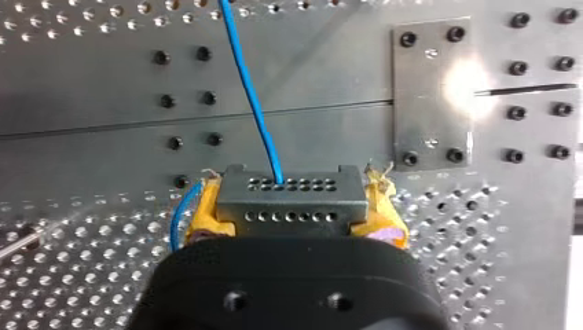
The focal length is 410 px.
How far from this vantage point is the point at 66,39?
32.2 centimetres

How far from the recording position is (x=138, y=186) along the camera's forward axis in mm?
343

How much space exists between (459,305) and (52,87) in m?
0.373

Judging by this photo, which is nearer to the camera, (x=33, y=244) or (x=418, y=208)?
(x=418, y=208)

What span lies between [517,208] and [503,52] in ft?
0.385

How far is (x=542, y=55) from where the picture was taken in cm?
29.5

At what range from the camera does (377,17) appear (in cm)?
29.9

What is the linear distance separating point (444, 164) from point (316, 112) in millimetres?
106

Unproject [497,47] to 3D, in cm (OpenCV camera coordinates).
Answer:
(14.5, -9.2, 29.7)

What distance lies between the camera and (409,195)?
32.6 cm

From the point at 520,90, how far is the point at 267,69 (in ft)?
0.609

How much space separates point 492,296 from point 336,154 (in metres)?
0.173

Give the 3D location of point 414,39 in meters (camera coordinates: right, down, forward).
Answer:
(0.087, -0.098, 0.297)

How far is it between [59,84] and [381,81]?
25.2 centimetres

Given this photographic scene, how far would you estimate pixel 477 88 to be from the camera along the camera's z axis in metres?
0.303

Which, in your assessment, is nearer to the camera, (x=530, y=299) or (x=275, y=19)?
(x=275, y=19)

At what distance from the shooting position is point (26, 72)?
1.086 ft

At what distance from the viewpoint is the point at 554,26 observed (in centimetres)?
29.1

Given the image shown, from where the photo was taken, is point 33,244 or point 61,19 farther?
point 33,244

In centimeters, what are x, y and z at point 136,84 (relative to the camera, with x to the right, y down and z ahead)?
(-12.2, -7.2, 32.5)

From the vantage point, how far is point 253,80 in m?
0.317
